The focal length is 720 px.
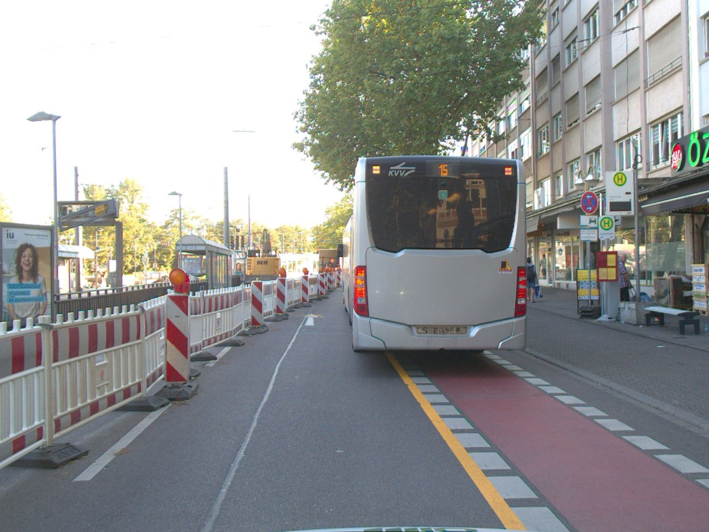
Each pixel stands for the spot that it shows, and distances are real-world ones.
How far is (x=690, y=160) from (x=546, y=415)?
12487 millimetres

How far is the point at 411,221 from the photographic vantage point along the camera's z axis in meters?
9.82

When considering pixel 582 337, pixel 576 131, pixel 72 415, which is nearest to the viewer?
pixel 72 415

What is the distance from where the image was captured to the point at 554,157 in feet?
121

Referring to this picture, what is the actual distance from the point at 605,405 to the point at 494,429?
178cm

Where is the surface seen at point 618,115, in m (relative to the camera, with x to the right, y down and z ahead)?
(10.39, -5.63, 27.74)

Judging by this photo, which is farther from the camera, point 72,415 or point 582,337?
point 582,337

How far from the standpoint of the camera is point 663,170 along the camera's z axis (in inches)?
935

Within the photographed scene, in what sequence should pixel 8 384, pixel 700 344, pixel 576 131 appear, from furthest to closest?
pixel 576 131 > pixel 700 344 > pixel 8 384

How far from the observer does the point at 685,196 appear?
17.1 metres

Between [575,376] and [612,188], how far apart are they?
8.68 m

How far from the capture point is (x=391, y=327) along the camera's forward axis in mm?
9828

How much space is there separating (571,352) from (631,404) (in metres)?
4.70

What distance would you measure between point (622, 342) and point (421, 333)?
6090 millimetres

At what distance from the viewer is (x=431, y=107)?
31137 mm

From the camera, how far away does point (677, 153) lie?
1837 centimetres

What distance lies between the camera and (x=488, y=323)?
984 cm

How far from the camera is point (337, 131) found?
36.9 m

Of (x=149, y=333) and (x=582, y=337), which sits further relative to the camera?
(x=582, y=337)

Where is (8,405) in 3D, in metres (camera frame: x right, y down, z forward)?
(-2.44, 0.94, 5.16)

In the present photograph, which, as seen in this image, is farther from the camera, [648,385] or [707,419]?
[648,385]

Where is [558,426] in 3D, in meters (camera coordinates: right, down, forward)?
(1.99, 1.49, 6.92)

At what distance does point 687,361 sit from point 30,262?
11987 mm
